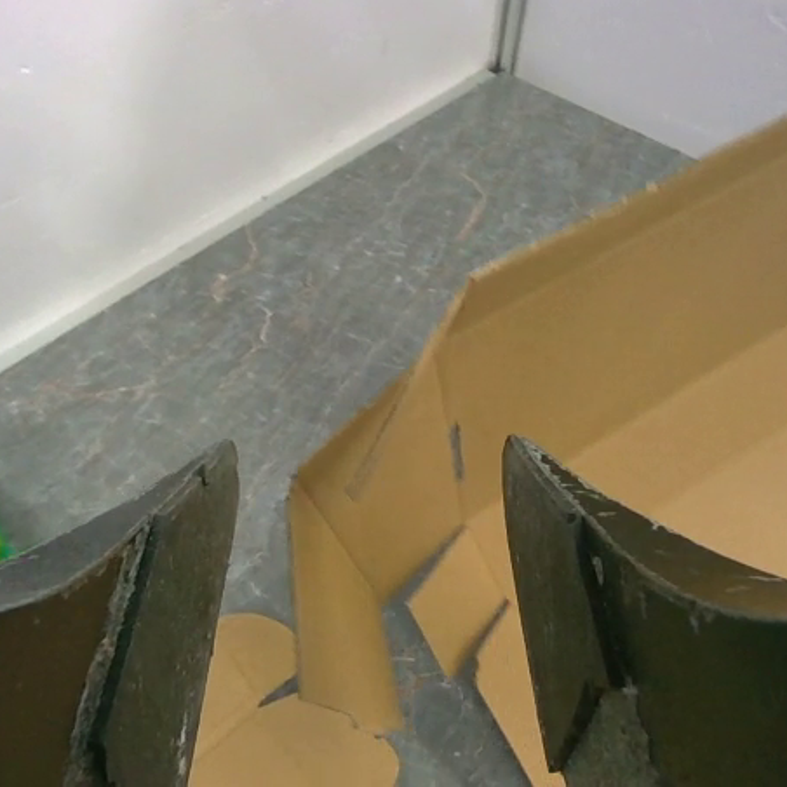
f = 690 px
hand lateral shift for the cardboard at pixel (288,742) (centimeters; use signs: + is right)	-5
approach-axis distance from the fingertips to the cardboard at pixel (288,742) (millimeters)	8
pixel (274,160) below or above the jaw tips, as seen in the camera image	above
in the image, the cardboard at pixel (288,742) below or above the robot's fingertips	below
